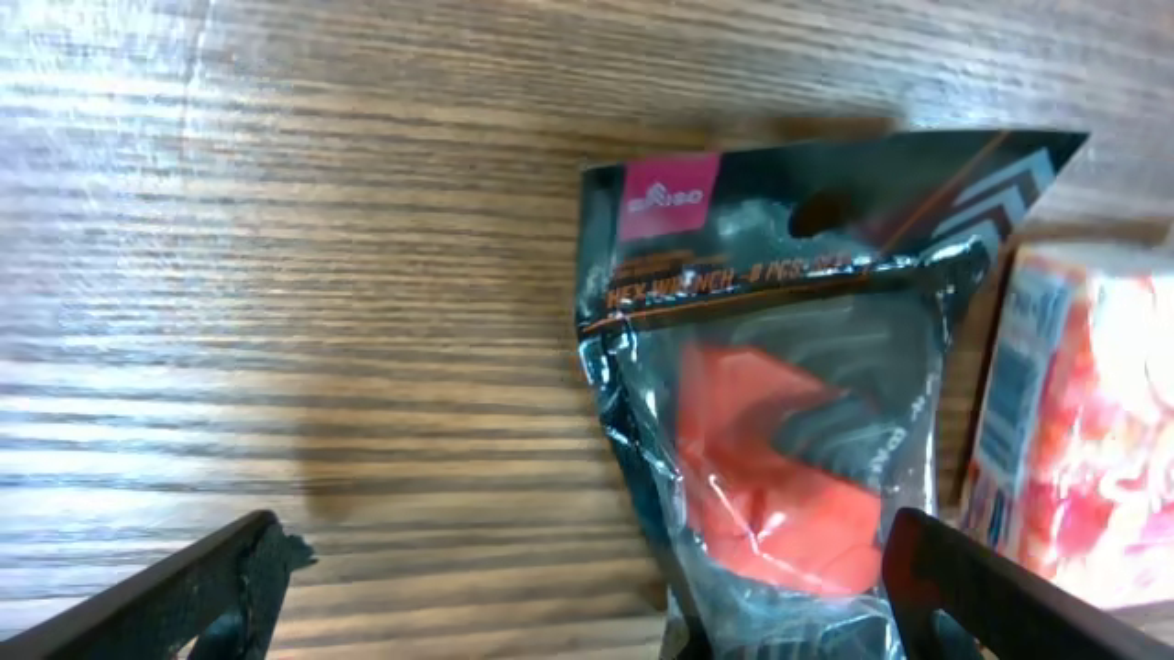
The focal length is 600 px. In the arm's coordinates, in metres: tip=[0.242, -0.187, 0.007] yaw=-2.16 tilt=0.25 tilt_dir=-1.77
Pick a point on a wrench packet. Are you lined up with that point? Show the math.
Wrench packet: pixel (784, 263)
Going straight down, the gripper lands at: (557, 469)
Gap right in the picture ≈ 0.036 m
Gap up in the picture ≈ 0.042 m
Picture right, in the arm's axes = (cos(yaw), sin(yaw)) = (cos(-2.16), sin(-2.16)) = (-0.556, -0.831)
Picture up, in the arm's axes = (-sin(yaw), cos(yaw)) = (0.831, -0.556)
Move = gap right * picture right + gap up * picture up = 0.036 * (-0.556, -0.831) + 0.042 * (0.831, -0.556) = (0.015, -0.053) m
Goal = tip + move = (0.242, -0.187) + (0.015, -0.053) = (0.257, -0.240) m
Distance to move = sqrt(0.015^2 + (-0.053)^2) = 0.055 m
Lined up (within 0.02 m)? 0.055 >= 0.02, so no
